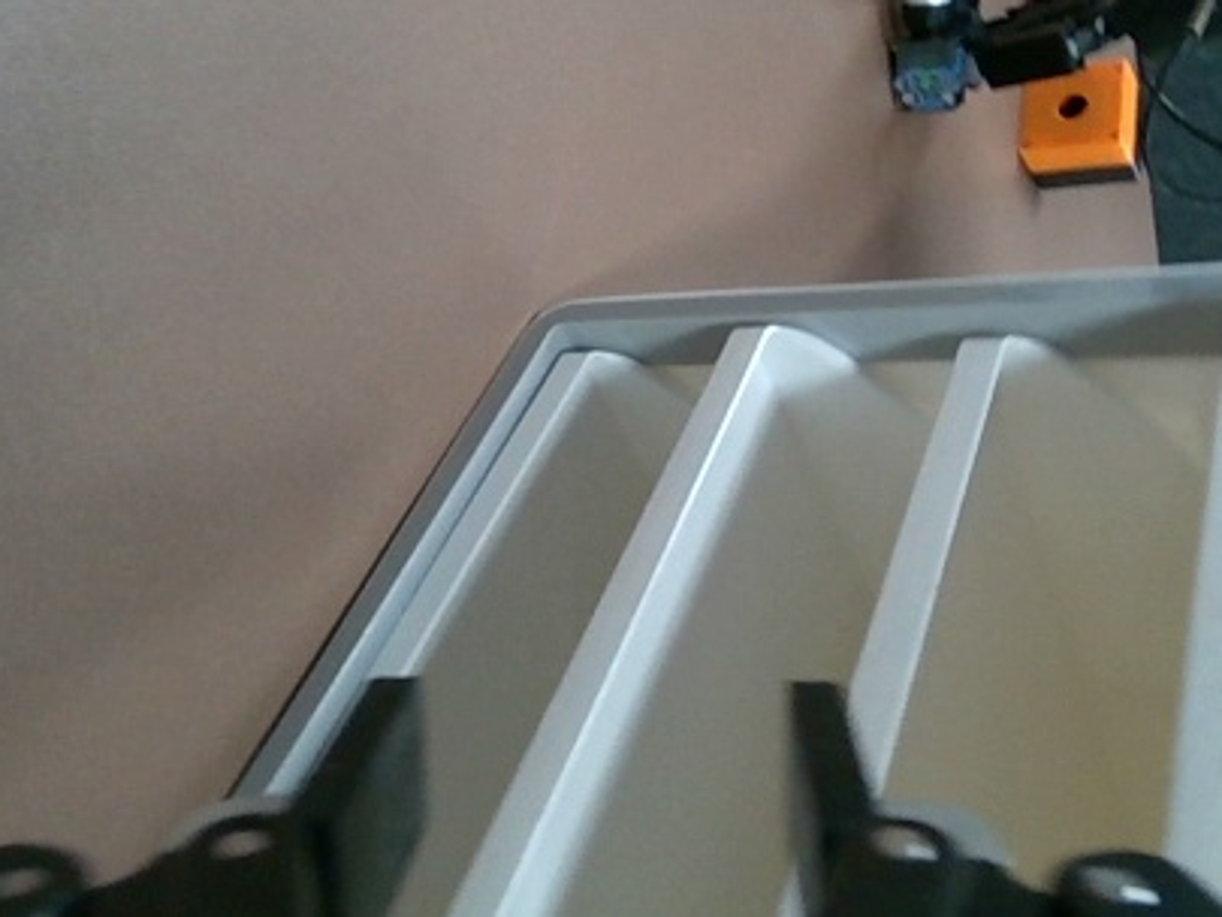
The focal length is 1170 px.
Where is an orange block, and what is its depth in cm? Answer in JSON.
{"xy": [1078, 116], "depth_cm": 88.0}
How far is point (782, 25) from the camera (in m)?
0.559
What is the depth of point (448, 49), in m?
0.361
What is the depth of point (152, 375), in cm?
27.3
